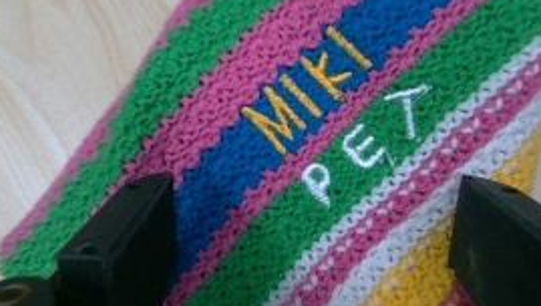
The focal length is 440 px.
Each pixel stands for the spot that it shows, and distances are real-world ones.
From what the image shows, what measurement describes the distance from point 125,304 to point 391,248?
0.058 m

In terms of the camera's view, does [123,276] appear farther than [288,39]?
No

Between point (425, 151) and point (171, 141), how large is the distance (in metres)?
0.058

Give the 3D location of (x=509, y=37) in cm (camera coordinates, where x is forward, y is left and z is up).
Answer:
(10.2, -5.5, 2.7)

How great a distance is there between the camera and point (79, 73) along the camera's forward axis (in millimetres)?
162

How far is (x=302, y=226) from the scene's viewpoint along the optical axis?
99 mm

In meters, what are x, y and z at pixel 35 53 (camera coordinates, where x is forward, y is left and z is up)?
(0.167, 0.089, 0.038)

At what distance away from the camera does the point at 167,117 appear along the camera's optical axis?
0.099 meters

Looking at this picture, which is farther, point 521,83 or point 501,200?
point 521,83

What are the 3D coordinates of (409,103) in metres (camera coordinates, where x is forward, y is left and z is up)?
(0.101, -0.032, 0.011)

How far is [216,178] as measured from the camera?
4.06 inches

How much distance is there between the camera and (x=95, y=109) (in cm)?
15.8

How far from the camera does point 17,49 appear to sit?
168mm

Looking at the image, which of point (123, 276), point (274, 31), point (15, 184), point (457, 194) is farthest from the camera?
point (15, 184)

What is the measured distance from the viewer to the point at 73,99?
0.160 meters

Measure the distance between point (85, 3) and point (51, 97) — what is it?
3.9 cm

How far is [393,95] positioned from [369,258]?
0.124ft

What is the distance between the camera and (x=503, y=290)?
0.231 feet

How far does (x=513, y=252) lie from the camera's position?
69 mm

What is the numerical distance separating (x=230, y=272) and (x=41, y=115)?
0.352 feet

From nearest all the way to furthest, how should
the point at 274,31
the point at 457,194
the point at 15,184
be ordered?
the point at 457,194, the point at 274,31, the point at 15,184

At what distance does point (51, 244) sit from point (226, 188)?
0.039 m

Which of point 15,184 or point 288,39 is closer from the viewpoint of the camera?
point 288,39
